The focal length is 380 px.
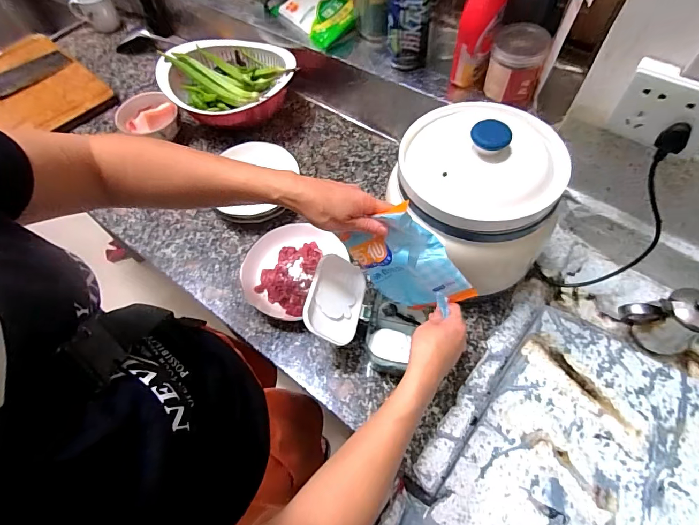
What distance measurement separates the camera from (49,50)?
3.143 ft

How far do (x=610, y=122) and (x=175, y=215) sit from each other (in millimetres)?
701

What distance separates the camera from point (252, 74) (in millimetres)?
749

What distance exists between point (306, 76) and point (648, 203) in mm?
687

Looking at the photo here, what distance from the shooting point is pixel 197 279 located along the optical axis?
64.3 centimetres

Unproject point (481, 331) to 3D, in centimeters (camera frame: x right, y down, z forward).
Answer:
(19.9, 10.4, 57.6)

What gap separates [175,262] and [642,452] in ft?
2.453

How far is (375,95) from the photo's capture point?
81.3 centimetres

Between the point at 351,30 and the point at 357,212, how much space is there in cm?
50.0

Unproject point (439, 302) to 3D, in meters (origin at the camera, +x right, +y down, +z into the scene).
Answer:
(0.111, 0.050, 0.469)

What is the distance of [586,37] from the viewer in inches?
24.74

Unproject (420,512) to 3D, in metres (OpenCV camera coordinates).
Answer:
(0.090, 0.315, 0.482)

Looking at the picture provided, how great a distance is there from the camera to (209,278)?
64.3 centimetres

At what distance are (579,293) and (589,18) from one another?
17.44 inches

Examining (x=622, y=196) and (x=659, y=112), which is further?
(x=622, y=196)

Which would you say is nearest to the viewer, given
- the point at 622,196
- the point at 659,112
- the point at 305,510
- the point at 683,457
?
the point at 305,510

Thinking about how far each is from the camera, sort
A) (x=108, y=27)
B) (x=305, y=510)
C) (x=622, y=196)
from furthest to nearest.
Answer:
1. (x=108, y=27)
2. (x=622, y=196)
3. (x=305, y=510)

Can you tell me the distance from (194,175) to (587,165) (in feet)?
1.793

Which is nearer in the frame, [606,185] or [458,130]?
[458,130]

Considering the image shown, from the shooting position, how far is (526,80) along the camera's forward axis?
0.590 metres

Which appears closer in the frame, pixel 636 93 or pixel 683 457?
pixel 636 93

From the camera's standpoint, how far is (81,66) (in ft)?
3.005

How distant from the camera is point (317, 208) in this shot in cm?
40.0
